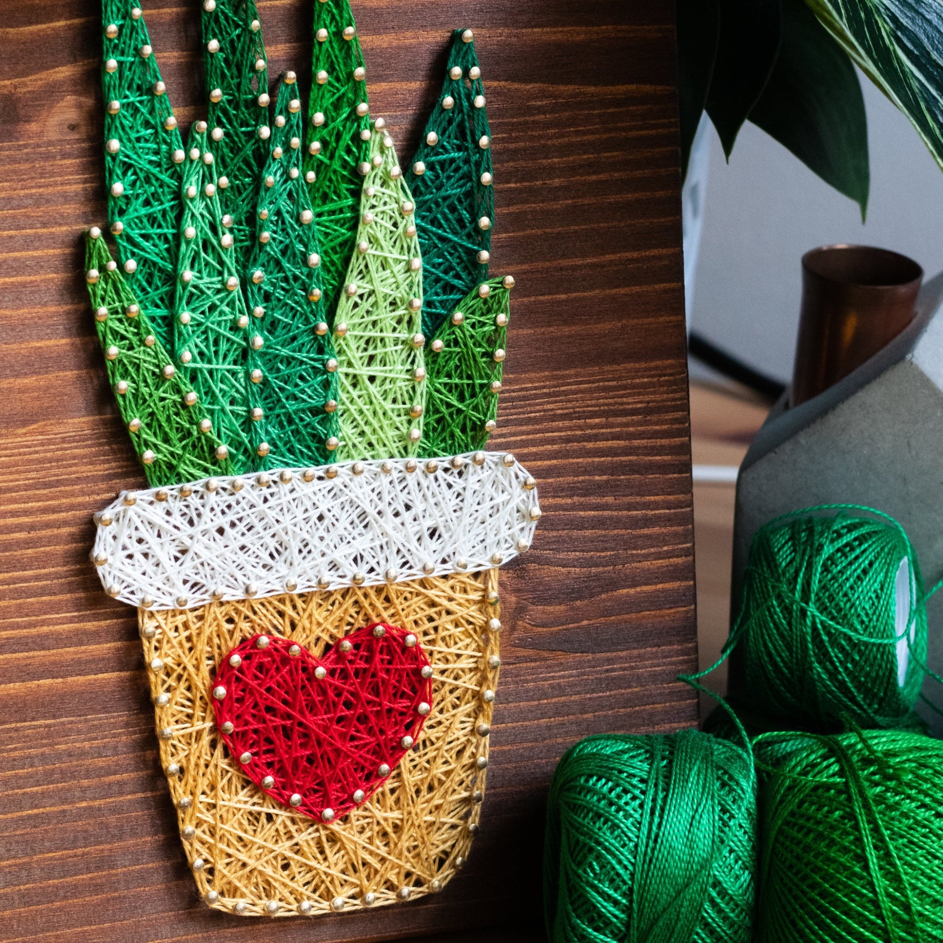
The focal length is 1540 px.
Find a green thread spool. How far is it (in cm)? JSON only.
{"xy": [833, 620], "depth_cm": 36.6}
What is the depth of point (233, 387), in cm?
33.4
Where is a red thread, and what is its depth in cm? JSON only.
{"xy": [322, 715], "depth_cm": 34.8}
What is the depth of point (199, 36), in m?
0.32
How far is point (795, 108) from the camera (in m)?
0.46
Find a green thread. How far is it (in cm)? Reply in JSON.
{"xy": [290, 308], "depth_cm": 33.4}
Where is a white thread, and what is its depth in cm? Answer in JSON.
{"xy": [314, 528], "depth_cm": 33.9}
